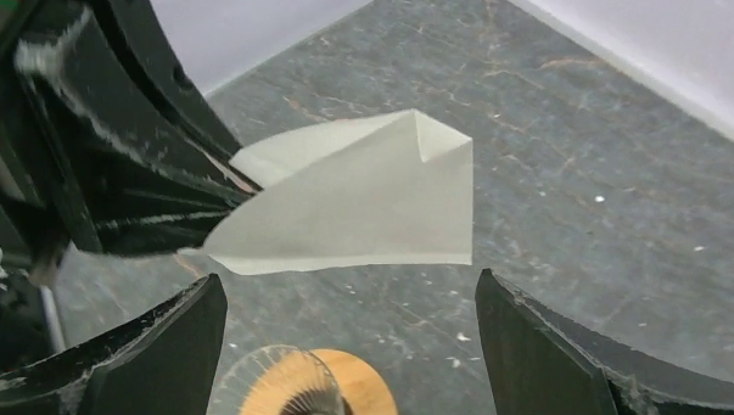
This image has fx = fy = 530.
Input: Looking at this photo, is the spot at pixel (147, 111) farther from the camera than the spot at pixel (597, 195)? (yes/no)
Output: No.
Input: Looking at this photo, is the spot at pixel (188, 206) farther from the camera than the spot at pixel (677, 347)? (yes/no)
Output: No.
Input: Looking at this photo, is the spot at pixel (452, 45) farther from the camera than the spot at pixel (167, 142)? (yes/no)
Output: Yes.
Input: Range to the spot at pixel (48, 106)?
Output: Approximately 12.8 cm.
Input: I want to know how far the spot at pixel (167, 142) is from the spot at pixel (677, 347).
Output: Approximately 44.9 cm.
